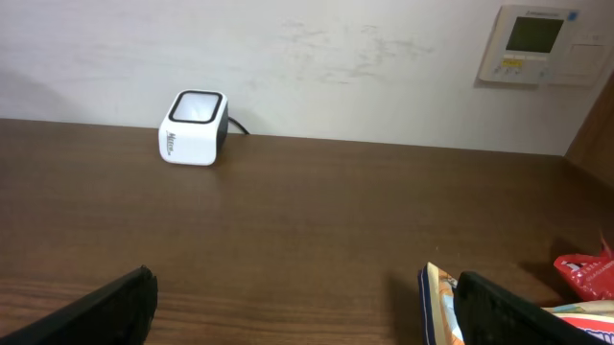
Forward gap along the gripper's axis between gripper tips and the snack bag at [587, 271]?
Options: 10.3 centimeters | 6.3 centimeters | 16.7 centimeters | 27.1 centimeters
16.7 centimeters
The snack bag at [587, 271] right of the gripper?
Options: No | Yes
Yes
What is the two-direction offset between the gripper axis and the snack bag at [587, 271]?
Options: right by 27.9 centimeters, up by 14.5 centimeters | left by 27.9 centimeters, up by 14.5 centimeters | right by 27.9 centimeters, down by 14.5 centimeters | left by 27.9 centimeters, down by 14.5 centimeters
right by 27.9 centimeters, down by 14.5 centimeters
